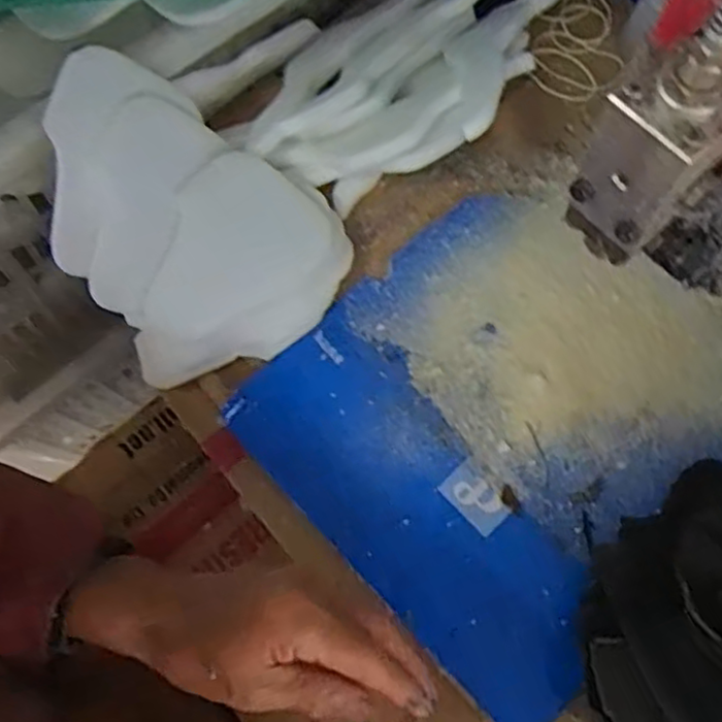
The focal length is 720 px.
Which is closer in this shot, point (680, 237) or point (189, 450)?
point (680, 237)

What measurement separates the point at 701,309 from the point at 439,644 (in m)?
0.31

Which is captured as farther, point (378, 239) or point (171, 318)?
point (378, 239)

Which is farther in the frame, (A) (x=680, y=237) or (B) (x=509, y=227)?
(B) (x=509, y=227)

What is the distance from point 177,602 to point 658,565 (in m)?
0.29

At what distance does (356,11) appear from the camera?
0.63m

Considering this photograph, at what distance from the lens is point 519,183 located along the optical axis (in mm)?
580

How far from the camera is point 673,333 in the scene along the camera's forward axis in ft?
1.72

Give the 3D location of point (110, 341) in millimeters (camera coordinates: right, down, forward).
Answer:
(-298, -23, 861)

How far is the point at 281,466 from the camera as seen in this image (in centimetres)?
51.1

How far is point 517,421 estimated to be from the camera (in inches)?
20.21

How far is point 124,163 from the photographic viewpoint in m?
0.48

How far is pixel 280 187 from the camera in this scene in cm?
53.3

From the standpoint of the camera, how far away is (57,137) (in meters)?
0.45

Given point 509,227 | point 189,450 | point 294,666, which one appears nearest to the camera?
point 294,666

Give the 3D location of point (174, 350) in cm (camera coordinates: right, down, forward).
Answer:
(-13.1, -0.8, 51.0)

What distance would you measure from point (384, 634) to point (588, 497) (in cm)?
19.8

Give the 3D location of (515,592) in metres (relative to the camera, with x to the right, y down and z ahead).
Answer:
(0.102, 0.154, 0.480)

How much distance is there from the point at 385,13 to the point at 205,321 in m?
0.31

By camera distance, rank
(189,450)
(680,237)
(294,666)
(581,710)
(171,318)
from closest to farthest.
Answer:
(680,237)
(294,666)
(581,710)
(171,318)
(189,450)

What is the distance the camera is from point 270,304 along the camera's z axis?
52.5 cm

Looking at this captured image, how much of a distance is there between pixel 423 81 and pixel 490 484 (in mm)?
318

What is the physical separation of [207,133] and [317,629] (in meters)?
0.35
